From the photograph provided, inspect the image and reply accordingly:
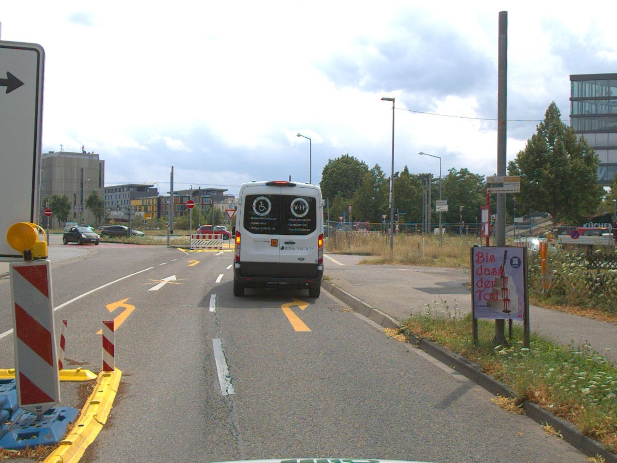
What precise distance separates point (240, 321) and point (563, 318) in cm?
542

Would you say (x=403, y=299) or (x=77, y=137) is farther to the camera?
(x=403, y=299)

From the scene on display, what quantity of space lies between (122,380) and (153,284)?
35.5ft

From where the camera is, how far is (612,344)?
26.9 feet

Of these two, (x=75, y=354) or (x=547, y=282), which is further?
(x=547, y=282)

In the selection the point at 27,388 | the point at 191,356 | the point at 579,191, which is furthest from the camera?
the point at 579,191

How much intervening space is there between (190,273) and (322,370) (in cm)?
1376

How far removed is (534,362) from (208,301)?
7.72 metres

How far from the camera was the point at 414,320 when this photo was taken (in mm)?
9518

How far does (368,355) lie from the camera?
25.8ft

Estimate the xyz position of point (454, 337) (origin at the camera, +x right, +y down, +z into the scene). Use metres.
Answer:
(1.87, 1.30, 8.04)

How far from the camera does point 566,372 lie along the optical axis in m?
6.07

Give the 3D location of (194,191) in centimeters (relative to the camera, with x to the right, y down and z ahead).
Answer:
(-809, -273, 4414)

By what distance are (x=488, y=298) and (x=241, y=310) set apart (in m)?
5.39

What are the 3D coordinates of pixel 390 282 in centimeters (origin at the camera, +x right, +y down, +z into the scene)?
(216, 128, 1651)

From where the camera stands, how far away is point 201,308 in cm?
1187

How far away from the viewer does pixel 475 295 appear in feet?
24.7

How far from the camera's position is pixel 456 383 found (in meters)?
6.67

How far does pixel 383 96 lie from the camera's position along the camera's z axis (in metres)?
28.0

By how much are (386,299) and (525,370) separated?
6.67m

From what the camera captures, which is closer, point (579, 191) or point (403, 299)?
point (403, 299)

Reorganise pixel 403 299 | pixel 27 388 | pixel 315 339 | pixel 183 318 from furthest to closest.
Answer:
pixel 403 299
pixel 183 318
pixel 315 339
pixel 27 388

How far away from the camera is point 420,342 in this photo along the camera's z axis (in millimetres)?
8544
